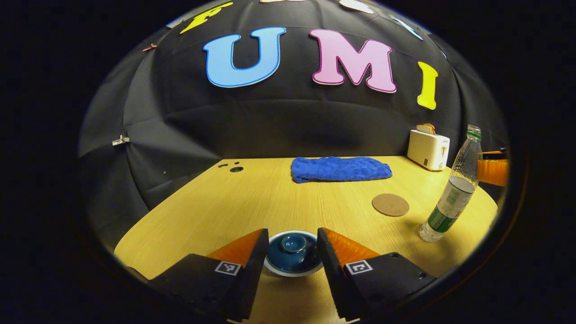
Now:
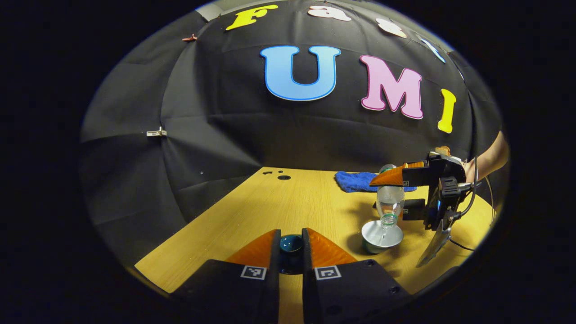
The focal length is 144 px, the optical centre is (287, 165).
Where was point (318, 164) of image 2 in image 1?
[274, 152]
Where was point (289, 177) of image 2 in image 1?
[241, 168]
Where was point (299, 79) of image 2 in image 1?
[240, 64]
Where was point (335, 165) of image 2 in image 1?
[296, 152]
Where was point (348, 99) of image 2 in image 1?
[296, 77]
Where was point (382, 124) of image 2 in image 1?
[344, 100]
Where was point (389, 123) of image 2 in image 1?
[352, 99]
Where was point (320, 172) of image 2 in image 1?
[278, 160]
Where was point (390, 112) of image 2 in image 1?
[352, 86]
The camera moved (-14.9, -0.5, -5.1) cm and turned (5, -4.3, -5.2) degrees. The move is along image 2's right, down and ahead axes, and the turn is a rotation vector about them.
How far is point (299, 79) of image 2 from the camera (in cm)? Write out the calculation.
In image 1: (240, 64)
Lens distortion: too large to triangulate
Estimated depth ~ 46.8 cm
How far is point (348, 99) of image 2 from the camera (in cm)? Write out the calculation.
In image 1: (296, 77)
Lens distortion: too large to triangulate
Estimated depth ~ 48.3 cm
